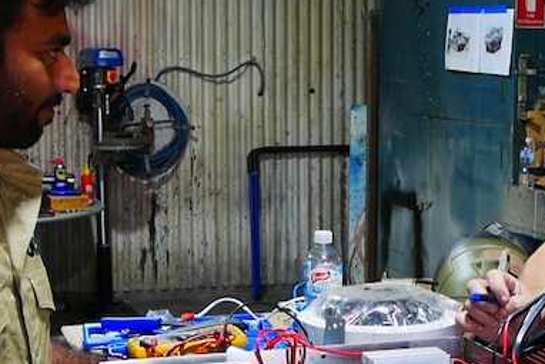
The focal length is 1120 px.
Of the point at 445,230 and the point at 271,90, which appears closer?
the point at 445,230

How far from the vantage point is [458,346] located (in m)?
1.93

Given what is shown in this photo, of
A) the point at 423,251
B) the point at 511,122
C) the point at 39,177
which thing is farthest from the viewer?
the point at 423,251

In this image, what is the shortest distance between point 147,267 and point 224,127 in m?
1.01

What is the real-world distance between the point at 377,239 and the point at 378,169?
17.1 inches

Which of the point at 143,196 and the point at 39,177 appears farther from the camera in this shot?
the point at 143,196

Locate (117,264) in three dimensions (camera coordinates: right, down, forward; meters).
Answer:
(-0.96, 0.52, 6.99)

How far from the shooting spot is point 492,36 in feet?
17.5

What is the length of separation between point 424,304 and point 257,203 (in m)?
4.91

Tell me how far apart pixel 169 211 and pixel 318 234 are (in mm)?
4112

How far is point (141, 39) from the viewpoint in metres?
6.93

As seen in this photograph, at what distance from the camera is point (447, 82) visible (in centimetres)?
591

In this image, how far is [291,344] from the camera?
1.79 m

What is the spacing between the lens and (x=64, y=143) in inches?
268

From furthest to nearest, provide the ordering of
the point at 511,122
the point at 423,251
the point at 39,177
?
the point at 423,251
the point at 511,122
the point at 39,177

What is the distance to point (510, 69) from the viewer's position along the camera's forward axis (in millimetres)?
5176

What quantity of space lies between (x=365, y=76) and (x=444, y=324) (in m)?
5.44

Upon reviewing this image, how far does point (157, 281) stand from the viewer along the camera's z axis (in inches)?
279

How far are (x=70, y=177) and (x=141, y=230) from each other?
817 mm

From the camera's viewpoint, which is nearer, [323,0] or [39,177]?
[39,177]

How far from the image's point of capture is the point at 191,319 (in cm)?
295

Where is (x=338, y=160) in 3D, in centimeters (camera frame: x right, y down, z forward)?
(44, -14, 736)

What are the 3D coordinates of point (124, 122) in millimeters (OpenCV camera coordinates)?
(-878, -354, 6746)
